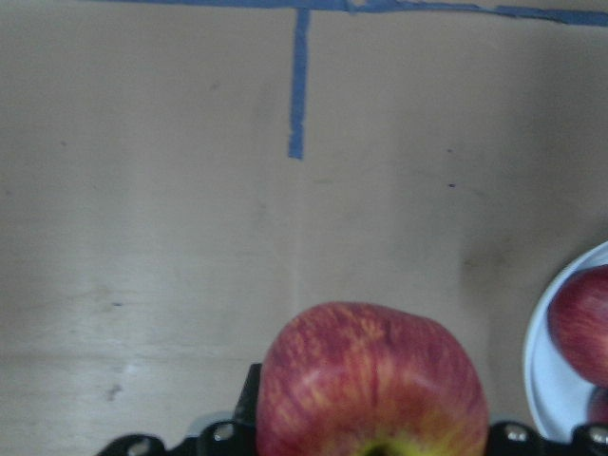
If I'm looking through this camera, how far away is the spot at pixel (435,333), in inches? approx. 4.6 in
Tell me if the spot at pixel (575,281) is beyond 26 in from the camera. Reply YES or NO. NO
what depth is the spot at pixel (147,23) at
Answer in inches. approx. 11.3 in
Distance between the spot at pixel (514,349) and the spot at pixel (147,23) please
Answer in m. approx. 0.336 m
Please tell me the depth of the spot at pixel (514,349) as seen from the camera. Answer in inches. approx. 12.3 in
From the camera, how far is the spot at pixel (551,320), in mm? approx. 282 mm
